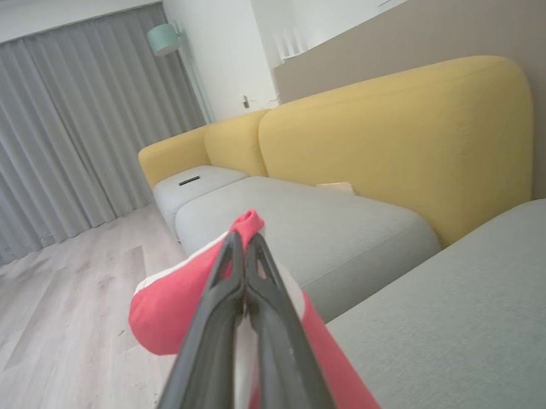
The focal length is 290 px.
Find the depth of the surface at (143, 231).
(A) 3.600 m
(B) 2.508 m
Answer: B
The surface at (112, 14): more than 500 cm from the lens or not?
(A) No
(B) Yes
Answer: A
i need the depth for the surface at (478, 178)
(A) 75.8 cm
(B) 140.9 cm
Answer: A
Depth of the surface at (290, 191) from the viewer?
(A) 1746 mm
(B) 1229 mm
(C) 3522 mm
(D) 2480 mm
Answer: B
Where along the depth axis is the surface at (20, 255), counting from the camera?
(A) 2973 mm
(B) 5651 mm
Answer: A
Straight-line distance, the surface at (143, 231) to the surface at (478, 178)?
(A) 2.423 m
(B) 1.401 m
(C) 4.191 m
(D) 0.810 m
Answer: A
